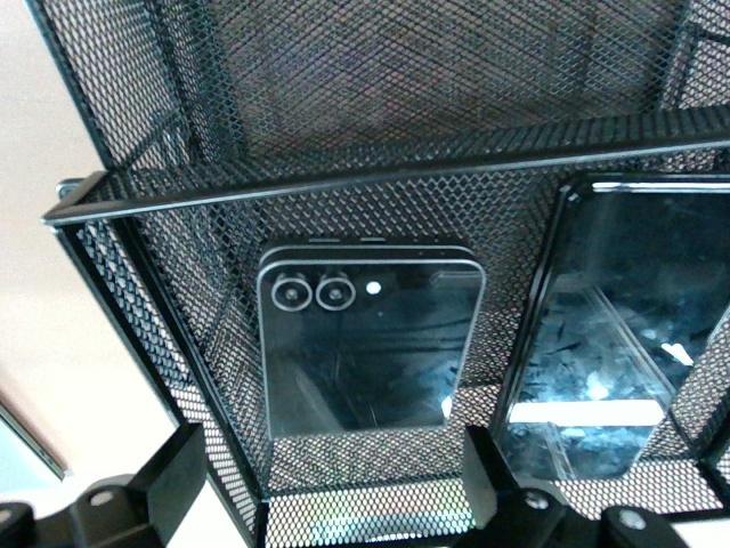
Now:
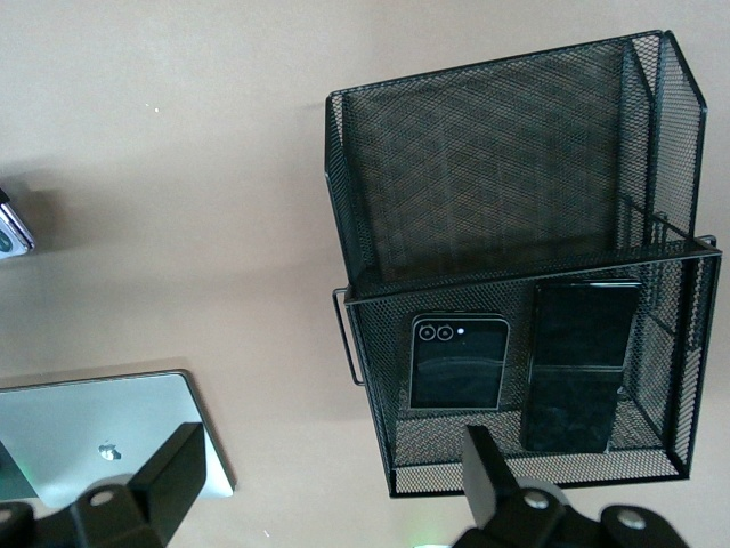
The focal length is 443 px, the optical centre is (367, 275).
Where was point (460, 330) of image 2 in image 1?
[371, 286]
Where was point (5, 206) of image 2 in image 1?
out of view
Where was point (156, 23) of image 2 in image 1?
out of view
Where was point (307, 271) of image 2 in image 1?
hidden
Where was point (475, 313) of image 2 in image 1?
[407, 245]
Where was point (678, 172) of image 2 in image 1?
out of view
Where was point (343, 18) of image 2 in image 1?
out of view
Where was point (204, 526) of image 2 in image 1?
hidden
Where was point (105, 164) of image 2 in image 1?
out of view
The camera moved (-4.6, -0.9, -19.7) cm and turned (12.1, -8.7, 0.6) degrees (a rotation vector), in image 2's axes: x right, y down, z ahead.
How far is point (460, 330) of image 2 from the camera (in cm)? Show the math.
In image 1: (371, 286)
Lens distortion: small
Corrected for the turn = (371, 286) rotated by (-12.1, 8.7, -0.6) degrees = (441, 382)
Shift in y = 382 - 330 = 52 px
Pixels from centre = 382 - 275 = 107 px
Depth = (focal length × move down - pixels from centre × move ahead) / shift = (443 × (-0.9) - 107 × (-19.7)) / 52 = (-398.7 - (-2107.9)) / 52 = 1709.2 / 52 = 32.9 cm
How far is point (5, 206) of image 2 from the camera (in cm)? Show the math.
In image 1: out of view, so can't triangulate
Depth by eye ≈ 45.5 cm
